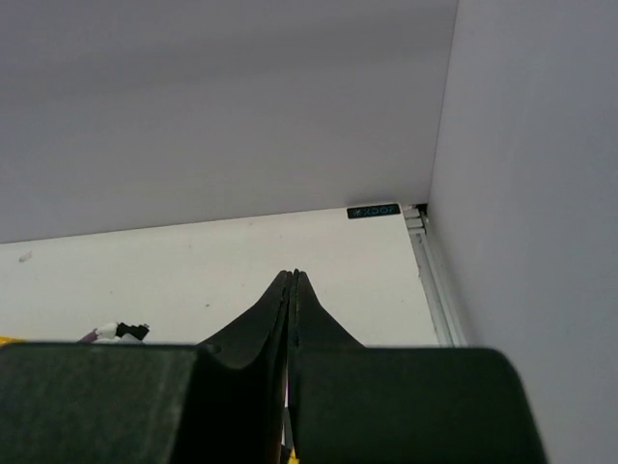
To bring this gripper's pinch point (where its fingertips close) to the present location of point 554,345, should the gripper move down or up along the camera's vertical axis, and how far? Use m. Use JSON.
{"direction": "down", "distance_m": 0.093}

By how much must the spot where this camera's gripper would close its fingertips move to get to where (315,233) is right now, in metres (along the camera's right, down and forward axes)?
(0.018, -0.025, 0.628)

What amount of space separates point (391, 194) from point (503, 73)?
0.382 m

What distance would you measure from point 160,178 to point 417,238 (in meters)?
0.527

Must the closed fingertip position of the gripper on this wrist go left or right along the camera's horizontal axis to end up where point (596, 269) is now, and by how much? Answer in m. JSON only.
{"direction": "right", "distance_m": 0.245}

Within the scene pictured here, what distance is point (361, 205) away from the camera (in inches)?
32.11

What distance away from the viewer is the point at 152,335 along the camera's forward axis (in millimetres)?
662

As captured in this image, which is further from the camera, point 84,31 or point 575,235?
point 84,31

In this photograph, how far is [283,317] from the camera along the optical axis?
97 mm

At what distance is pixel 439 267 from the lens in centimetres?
71.7

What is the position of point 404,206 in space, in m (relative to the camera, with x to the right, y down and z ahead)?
(0.205, -0.068, 0.819)

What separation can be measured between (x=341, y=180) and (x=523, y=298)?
1.377 feet

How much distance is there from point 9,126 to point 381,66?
2.105 feet

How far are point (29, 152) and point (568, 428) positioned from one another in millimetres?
905

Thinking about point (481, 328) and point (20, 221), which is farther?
point (20, 221)

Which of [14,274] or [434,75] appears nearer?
[434,75]

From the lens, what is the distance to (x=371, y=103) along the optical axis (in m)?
0.640

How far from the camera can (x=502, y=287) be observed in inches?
19.13

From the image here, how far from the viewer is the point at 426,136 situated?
0.693 m

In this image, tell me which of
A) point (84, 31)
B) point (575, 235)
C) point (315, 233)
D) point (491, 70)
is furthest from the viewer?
point (315, 233)

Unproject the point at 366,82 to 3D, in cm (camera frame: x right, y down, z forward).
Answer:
(9.3, -25.2, 61.3)

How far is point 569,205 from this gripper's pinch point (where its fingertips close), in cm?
31.0

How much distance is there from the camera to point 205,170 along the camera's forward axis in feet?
2.407

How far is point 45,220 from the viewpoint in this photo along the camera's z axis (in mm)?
820

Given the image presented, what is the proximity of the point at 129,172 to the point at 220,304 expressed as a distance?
0.313m

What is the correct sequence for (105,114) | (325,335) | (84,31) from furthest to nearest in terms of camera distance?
1. (105,114)
2. (84,31)
3. (325,335)

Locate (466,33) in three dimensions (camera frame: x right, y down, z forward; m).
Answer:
(0.218, -0.282, 0.518)
